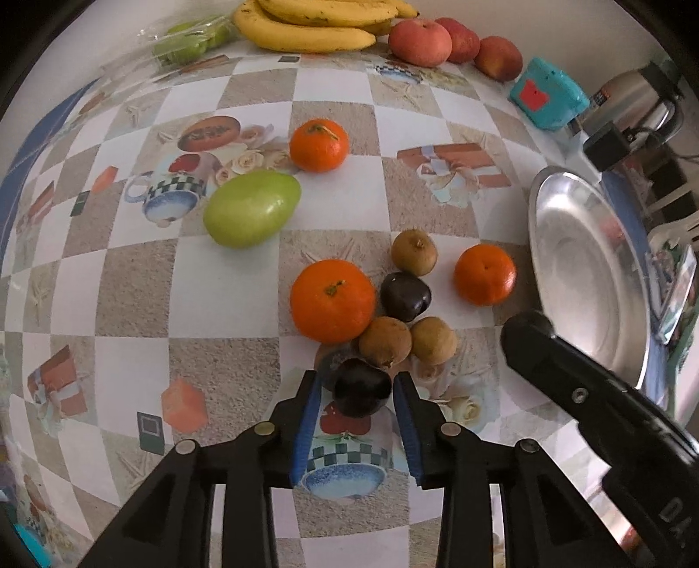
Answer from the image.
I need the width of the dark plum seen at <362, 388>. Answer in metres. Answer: 0.029 metres
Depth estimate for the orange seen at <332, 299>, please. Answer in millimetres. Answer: 113 millimetres
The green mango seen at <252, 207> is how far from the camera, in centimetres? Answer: 11.5 centimetres
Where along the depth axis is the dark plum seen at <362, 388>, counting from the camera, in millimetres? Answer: 118 millimetres
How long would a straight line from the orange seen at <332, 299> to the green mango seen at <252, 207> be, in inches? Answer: 2.3 inches
